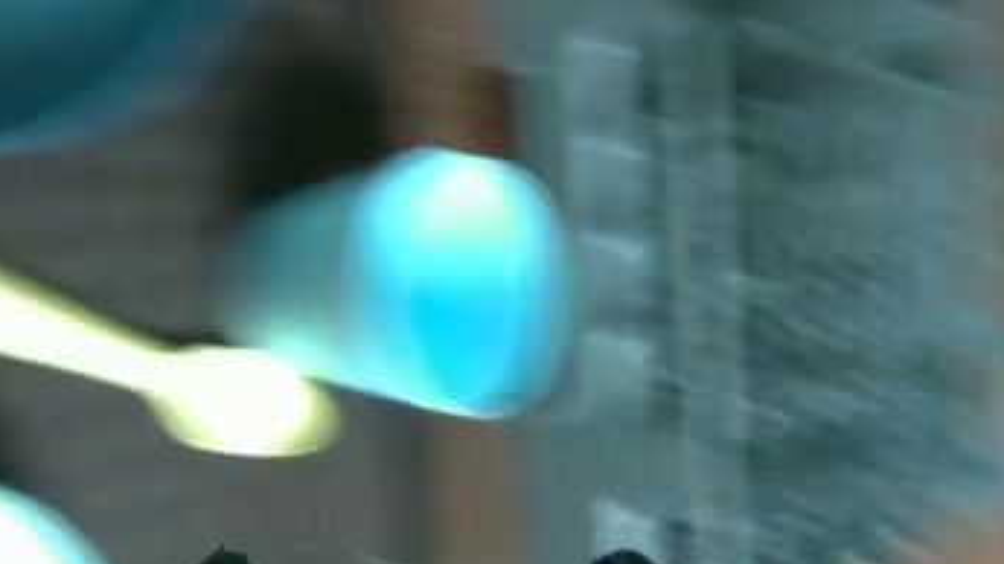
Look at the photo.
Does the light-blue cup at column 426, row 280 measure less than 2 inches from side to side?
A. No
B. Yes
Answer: A. No
